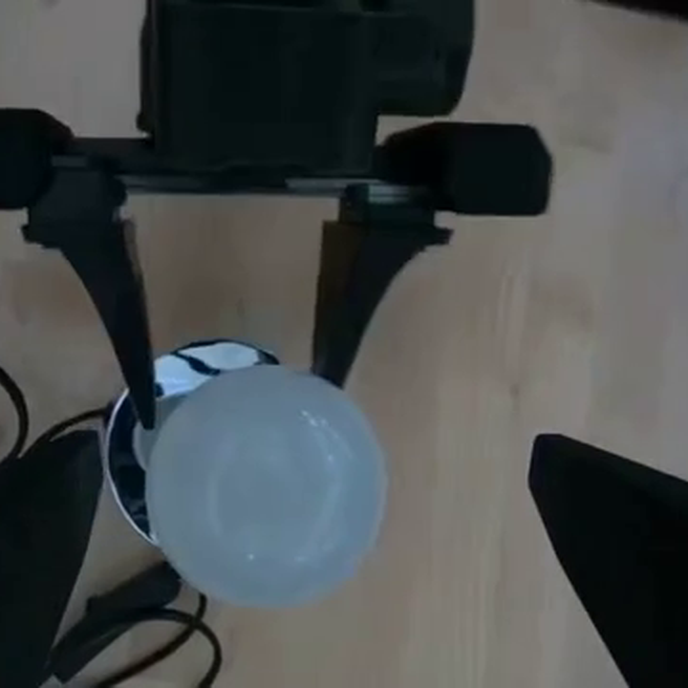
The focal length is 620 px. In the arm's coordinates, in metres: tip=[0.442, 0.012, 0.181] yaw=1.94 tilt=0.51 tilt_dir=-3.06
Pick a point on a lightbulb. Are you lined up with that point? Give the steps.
Lightbulb: pixel (264, 461)
Going straight down, the gripper lands at: (281, 447)
Gap right in the image ≈ -0.005 m
Gap up in the image ≈ -0.004 m
Image right, in the arm's axes = (cos(yaw), sin(yaw)) = (cos(1.94), sin(1.94)) = (-0.361, 0.933)
Image up, in the arm's axes = (-sin(yaw), cos(yaw)) = (-0.933, -0.361)
Move = gap right · image right + gap up · image up = -0.005 · (-0.361, 0.933) + (-0.004) · (-0.933, -0.361) = (0.006, -0.003) m
New position = tip + move = (0.442, 0.012) + (0.006, -0.003) = (0.448, 0.009) m
Length of the move = √(0.006² + (-0.003)²) = 0.007 m
Lined up (within 0.02 m)? 0.007 < 0.02, so yes
